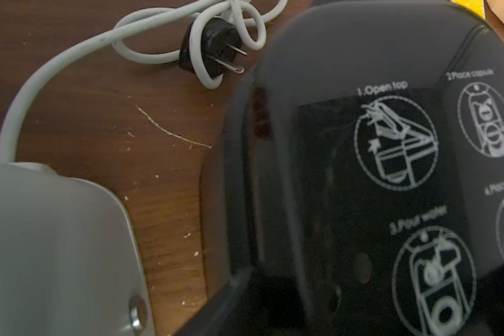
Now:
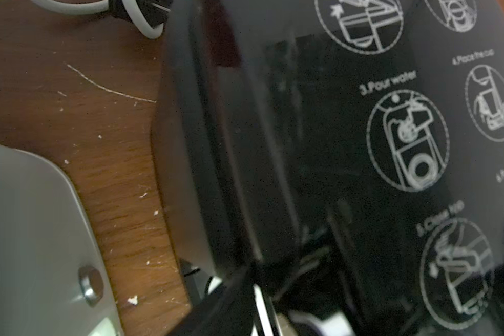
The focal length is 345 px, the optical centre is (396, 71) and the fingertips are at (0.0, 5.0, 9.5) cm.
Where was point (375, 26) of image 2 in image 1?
[410, 160]
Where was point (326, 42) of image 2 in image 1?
[362, 178]
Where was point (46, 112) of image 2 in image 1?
[116, 151]
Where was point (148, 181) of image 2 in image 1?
[193, 222]
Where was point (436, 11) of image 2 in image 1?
[471, 137]
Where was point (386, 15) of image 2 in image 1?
[421, 146]
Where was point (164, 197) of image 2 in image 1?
[205, 239]
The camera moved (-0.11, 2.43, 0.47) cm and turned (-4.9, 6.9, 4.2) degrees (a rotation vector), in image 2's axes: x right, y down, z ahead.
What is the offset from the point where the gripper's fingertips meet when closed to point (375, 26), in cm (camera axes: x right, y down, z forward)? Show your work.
In image 1: (410, 160)
Lens distortion: small, but non-square pixels can throw off triangulation
Depth by eye ≈ 8.3 cm
Right of the camera = (x − centre x) × depth ÷ focal length = (375 − 396) × 8.3 ÷ 345 = -0.5 cm
Down from the camera = (y − centre y) × depth ÷ focal length = (26 − 71) × 8.3 ÷ 345 = -1.1 cm
Offset = (right, down, depth) − fingertips = (-0.5, -1.1, 8.3) − (0.0, 5.0, 9.5) = (-0.5, -6.1, -1.2) cm
Between the fingers? no
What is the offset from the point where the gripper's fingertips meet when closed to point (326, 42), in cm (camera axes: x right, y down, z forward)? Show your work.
In image 1: (362, 178)
Lens distortion: small, but non-square pixels can throw off triangulation
Depth by eye ≈ 7.7 cm
Right of the camera = (x − centre x) × depth ÷ focal length = (326 − 396) × 7.7 ÷ 345 = -1.6 cm
Down from the camera = (y − centre y) × depth ÷ focal length = (42 − 71) × 7.7 ÷ 345 = -0.6 cm
Offset = (right, down, depth) − fingertips = (-1.6, -0.6, 7.7) − (0.0, 5.0, 9.5) = (-1.6, -5.6, -1.8) cm
Between the fingers? no
